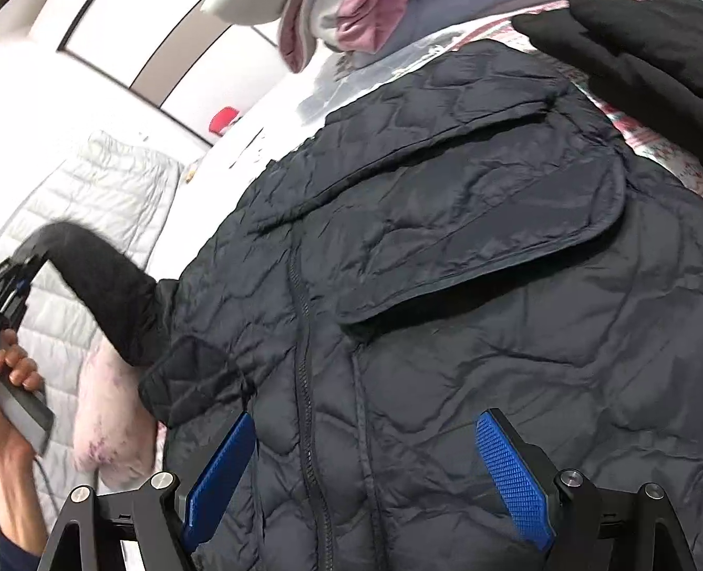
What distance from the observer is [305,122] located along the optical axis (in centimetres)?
60.3

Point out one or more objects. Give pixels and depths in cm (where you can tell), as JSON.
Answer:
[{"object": "bed", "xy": [103, 187], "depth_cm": 96.0}, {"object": "pink pillow", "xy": [108, 419], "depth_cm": 37.0}, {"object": "dark quilted jacket", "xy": [444, 297]}]

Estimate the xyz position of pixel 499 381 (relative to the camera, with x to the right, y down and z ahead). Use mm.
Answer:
(74, 47, 145)

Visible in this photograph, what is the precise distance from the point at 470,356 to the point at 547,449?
66 mm

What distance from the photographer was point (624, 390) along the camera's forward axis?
0.328ft

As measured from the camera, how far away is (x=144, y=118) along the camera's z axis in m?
1.416

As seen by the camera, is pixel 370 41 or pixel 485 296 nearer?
pixel 485 296

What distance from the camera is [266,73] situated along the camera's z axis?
1.590 meters

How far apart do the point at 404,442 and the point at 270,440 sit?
118 millimetres

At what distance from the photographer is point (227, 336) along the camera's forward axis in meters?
0.341

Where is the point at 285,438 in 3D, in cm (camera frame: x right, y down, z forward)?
(-5.2, 11.5, 22.3)

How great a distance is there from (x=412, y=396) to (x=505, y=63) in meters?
0.335

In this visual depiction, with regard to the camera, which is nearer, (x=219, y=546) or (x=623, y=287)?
(x=623, y=287)

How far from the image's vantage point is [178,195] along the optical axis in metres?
1.163

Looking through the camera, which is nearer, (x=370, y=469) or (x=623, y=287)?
(x=623, y=287)

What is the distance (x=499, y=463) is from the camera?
0.081 meters

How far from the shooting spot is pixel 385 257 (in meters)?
0.253

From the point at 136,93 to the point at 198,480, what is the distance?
2.240 meters
